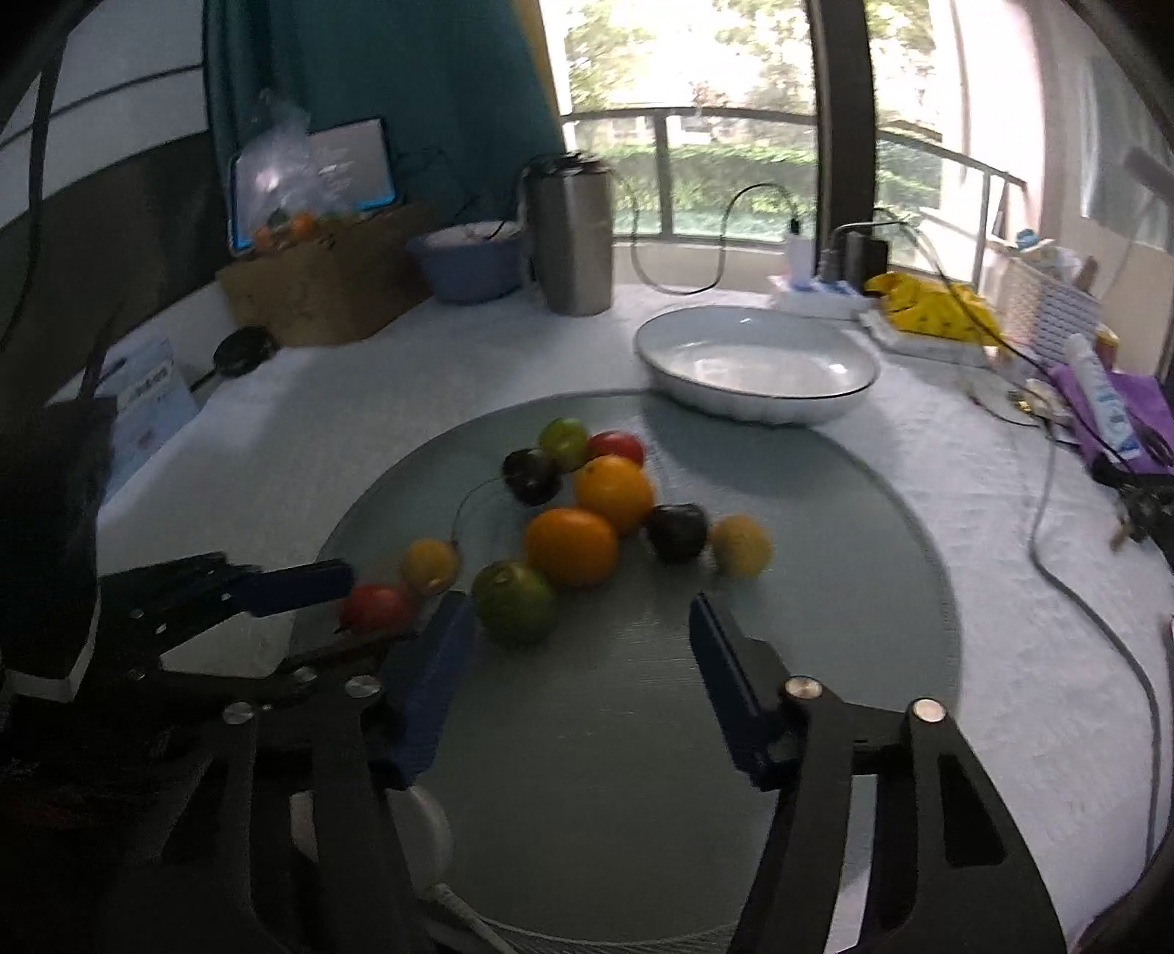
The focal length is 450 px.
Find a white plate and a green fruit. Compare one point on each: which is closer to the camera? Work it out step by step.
White plate: at (764, 365), depth ≈ 31.6 cm
Green fruit: at (511, 594), depth ≈ 15.5 cm
Comparison: 15.5 < 31.6
Closer to the camera: green fruit
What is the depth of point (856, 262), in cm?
37.9
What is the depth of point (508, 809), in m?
0.116
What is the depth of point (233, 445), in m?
0.317
